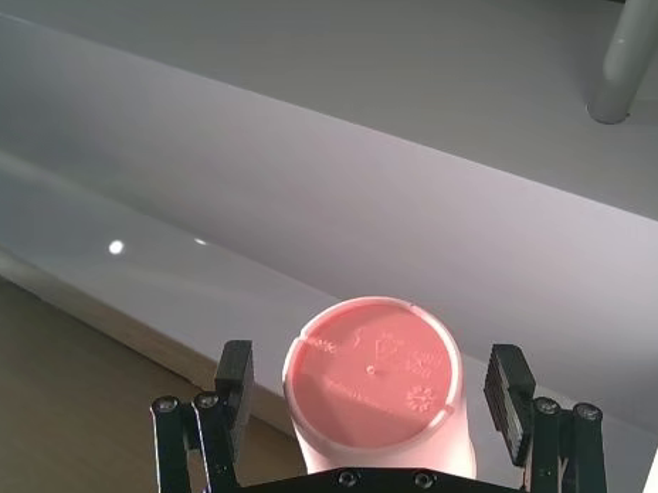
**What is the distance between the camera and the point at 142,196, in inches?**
51.7 inches

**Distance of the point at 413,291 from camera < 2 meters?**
yes

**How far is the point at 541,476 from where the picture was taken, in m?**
0.125 meters

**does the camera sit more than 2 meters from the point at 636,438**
no

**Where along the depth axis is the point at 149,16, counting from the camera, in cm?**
93.0 centimeters

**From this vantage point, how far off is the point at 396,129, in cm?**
71.9 centimeters

